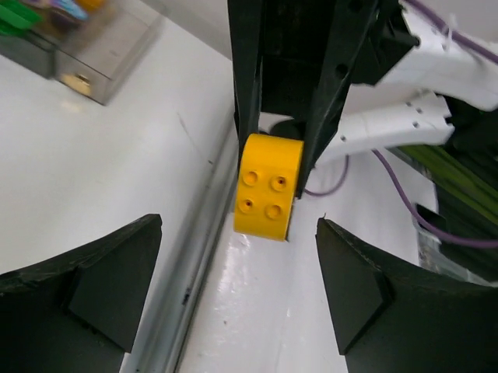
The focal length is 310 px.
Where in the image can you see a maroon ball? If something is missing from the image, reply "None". None
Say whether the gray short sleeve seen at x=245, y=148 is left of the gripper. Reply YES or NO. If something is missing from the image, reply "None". None
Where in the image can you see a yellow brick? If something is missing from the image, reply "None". x=268, y=186
